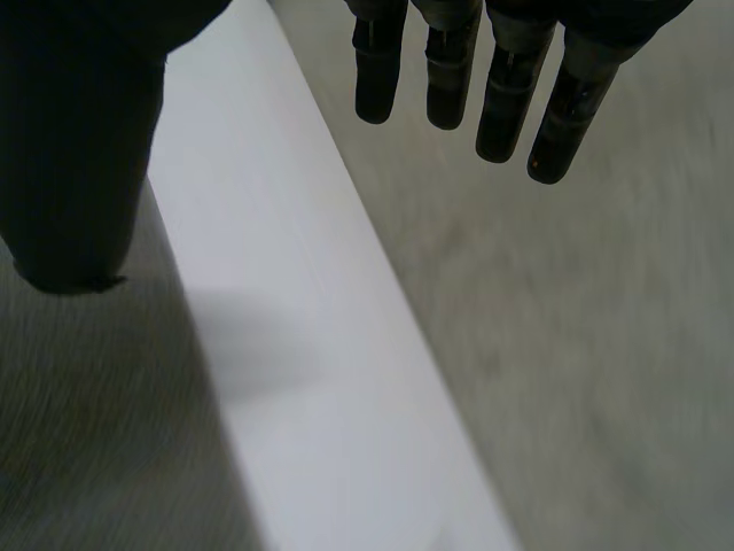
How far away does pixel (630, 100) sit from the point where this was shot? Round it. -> 0.57 meters
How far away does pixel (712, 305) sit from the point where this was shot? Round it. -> 0.51 meters
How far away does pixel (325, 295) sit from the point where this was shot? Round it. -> 0.48 meters
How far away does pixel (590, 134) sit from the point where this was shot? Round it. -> 0.59 meters
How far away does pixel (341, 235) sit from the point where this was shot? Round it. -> 0.60 meters
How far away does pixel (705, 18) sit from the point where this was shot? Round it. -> 0.55 meters
